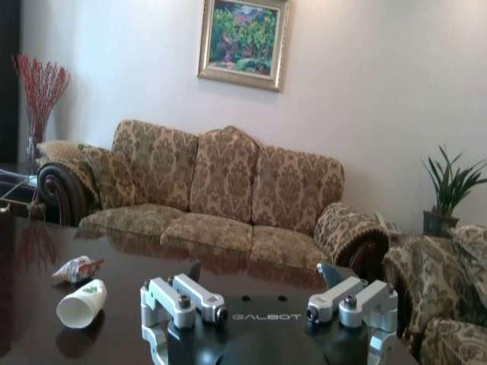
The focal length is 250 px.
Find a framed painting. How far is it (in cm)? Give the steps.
Position in the image: (244, 32)
Opposite edges: (201, 38), (285, 45)
Apparent span = √((285 − 201)² + (45 − 38)²) = 84 px
Actual span ≈ 80.7 cm
Depth = focal length × actual span / apparent span = 250 × 80.7 / 84 = 240.2 cm
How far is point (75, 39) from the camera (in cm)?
245.4
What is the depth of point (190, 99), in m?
2.453
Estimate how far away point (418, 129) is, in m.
2.378
